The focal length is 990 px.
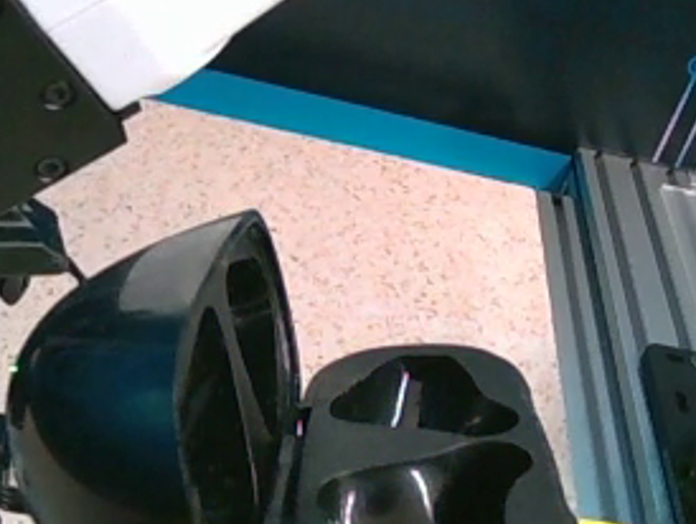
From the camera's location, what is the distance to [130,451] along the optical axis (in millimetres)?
63

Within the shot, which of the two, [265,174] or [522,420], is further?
[265,174]

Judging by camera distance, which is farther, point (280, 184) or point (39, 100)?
point (280, 184)

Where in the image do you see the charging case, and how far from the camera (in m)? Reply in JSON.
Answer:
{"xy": [430, 502], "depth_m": 0.076}

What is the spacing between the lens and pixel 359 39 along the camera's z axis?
2.295 feet

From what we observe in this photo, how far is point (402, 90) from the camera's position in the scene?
0.721 metres

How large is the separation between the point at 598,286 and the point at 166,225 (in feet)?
0.889

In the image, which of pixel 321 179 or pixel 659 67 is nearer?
pixel 321 179

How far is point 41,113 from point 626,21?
0.560 meters

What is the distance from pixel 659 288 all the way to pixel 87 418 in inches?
23.69

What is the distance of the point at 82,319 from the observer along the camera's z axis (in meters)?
0.072

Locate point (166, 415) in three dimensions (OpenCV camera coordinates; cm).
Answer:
(-1.1, 1.0, 6.3)

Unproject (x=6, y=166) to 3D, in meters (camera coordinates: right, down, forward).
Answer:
(-0.067, -0.019, 0.199)

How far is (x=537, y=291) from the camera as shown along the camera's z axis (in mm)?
598

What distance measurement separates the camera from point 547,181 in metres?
0.720

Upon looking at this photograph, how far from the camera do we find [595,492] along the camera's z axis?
495 mm

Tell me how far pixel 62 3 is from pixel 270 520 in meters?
0.136

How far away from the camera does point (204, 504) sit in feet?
0.215
